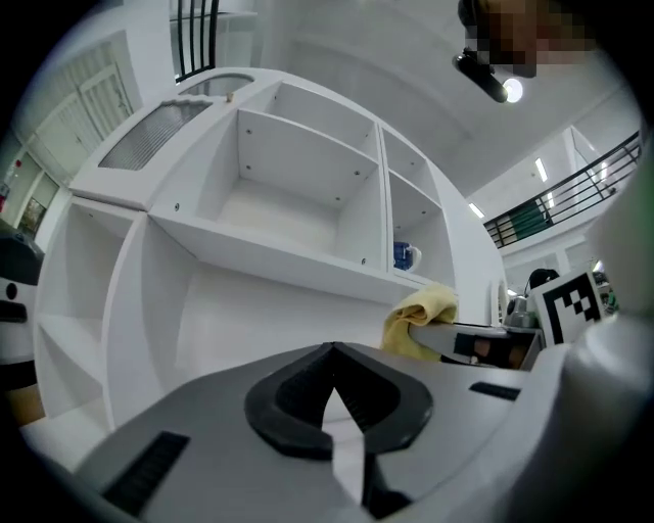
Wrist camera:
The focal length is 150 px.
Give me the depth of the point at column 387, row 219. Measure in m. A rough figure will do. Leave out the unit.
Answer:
0.31
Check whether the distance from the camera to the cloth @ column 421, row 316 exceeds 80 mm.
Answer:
Yes.
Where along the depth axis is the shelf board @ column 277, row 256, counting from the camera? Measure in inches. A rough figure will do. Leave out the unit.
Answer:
9
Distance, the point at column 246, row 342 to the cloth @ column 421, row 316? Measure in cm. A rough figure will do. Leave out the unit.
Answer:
43
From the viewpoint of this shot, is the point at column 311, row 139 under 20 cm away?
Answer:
No.
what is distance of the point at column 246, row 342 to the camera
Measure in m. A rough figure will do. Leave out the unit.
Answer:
0.37
